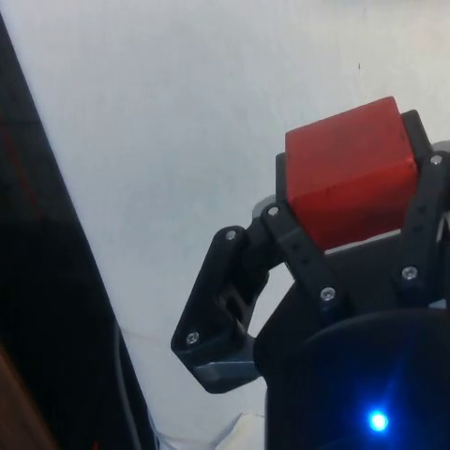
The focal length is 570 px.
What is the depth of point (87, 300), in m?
1.491
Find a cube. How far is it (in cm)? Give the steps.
Location: (351, 172)
Opposite edges: (286, 199), (413, 156)
Apparent size = sqrt((413 - 286)**2 + (199 - 156)**2) = 134 px
Real size ~ 4.2 cm
Depth = focal length * real size / apparent size = 570 * 4.2 / 134 = 17.9 cm
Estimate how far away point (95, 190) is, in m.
0.572
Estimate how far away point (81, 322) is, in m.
1.433
